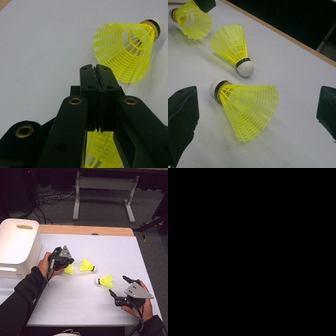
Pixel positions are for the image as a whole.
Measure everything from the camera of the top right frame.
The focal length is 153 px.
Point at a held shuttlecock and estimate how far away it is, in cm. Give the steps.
Pixel: (192, 17)
Opposite edges: (180, 29), (204, 12)
Size in pixels = sqrt((204 - 180)^2 + (29 - 12)^2) = 29 px
Real size ≈ 5.2 cm
Depth = focal length * real size / size in pixels = 153 * 5.2 / 29 = 27.4 cm
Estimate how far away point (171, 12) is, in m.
0.28
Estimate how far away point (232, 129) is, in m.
0.17
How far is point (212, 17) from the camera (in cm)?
39.6
